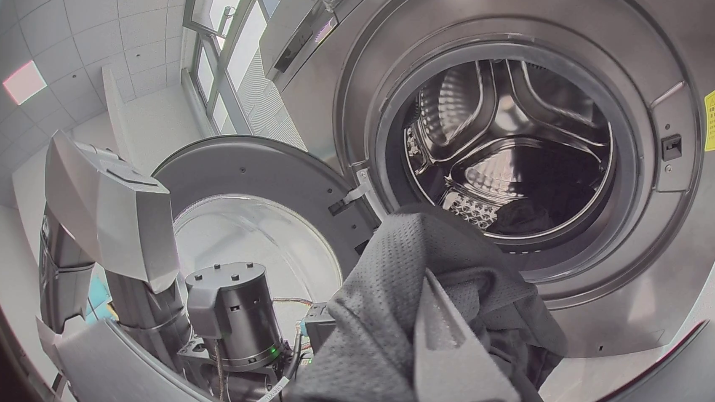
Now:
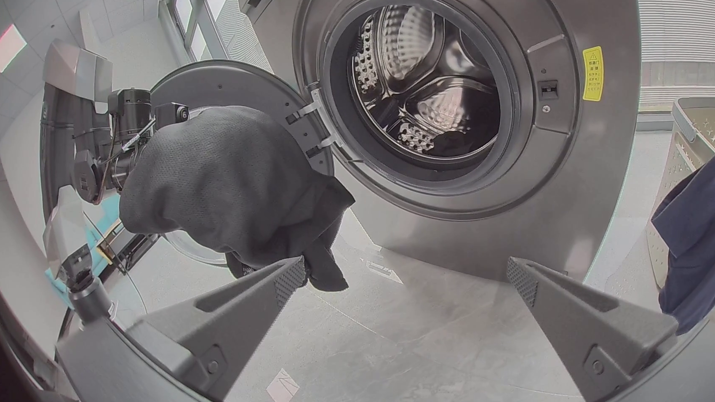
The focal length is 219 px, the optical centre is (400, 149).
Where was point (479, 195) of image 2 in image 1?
[582, 277]
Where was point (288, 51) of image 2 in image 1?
[327, 125]
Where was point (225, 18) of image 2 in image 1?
[248, 86]
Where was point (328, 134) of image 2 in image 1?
[379, 221]
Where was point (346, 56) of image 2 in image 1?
[402, 125]
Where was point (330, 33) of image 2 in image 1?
[387, 100]
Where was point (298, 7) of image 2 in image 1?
[341, 69]
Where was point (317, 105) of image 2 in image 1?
[365, 188]
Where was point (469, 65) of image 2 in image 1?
[525, 120]
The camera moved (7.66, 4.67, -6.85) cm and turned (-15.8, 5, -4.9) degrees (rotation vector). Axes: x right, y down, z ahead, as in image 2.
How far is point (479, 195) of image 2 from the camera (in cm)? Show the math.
Same point in image 1: (582, 277)
Lens distortion: too large to triangulate
Depth ≈ 33.4 cm
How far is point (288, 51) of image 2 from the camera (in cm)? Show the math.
Same point in image 1: (327, 125)
Lens distortion: too large to triangulate
Depth ≈ 36.3 cm
